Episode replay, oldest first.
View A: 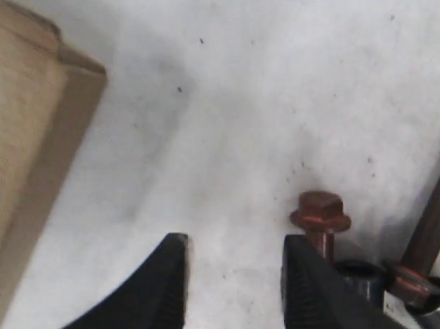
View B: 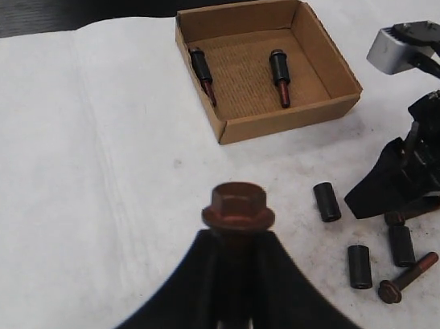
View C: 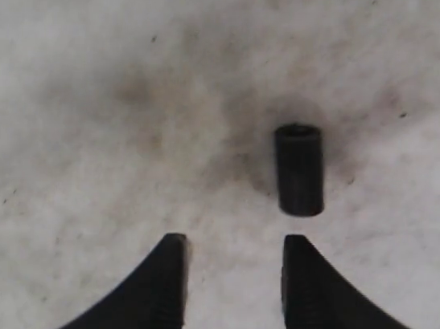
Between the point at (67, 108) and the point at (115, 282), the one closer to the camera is the point at (67, 108).
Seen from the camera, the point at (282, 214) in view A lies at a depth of 0.148 meters.
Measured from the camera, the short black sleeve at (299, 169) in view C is 0.145 meters away.
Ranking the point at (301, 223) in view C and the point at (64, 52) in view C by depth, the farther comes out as the point at (301, 223) in view C.
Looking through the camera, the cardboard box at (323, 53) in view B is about 0.447 meters away.
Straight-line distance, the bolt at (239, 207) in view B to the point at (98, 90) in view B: 0.335 meters.
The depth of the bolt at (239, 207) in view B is 0.106 meters.
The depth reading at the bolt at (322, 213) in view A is 0.133 meters.
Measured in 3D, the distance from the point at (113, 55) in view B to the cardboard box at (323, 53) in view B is 0.233 meters.
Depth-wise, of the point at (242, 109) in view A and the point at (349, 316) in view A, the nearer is the point at (349, 316) in view A.
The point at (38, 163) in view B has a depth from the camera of 0.355 meters.
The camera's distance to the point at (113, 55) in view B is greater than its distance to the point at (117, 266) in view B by 0.107 meters.
